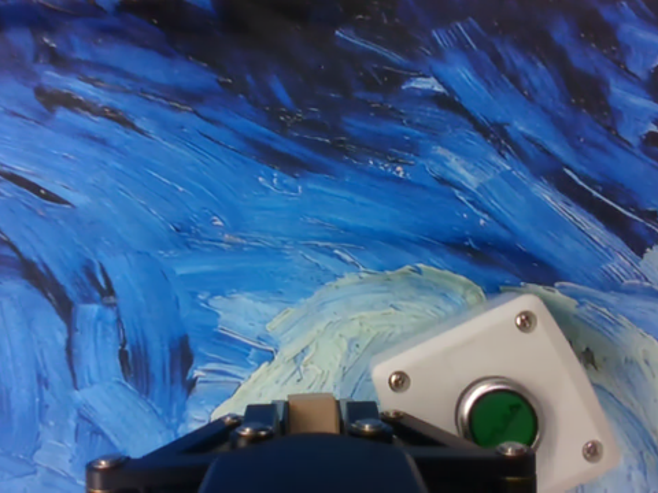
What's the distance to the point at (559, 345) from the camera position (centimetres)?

22.4 cm

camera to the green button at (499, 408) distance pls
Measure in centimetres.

21.1 cm

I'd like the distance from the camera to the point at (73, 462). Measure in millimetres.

299 mm

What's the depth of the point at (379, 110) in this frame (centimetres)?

30.5 cm

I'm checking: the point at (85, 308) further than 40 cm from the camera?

nope

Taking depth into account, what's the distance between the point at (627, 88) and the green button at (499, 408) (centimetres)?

18.0 cm

